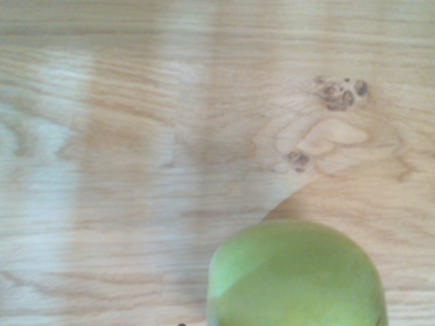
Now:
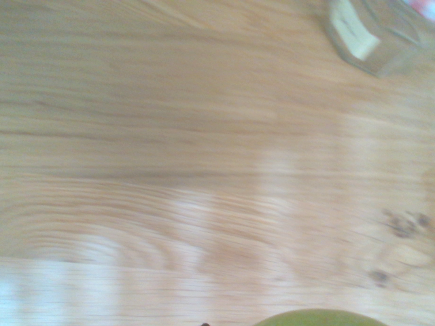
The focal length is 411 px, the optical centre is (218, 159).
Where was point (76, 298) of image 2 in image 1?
out of view
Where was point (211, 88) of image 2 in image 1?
out of view
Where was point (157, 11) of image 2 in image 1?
out of view
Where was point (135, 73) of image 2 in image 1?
out of view
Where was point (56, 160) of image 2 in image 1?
out of view
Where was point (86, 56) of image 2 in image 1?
out of view
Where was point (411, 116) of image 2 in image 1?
out of view
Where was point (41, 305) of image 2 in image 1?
out of view
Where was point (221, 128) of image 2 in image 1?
out of view
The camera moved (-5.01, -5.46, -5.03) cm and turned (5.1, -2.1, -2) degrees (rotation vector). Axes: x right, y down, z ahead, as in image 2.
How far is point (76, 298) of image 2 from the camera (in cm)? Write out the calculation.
In image 1: out of view, so can't triangulate
Estimated depth: about 25.5 cm
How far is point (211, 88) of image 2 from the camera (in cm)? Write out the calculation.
In image 1: out of view, so can't triangulate
Estimated depth: about 28.3 cm
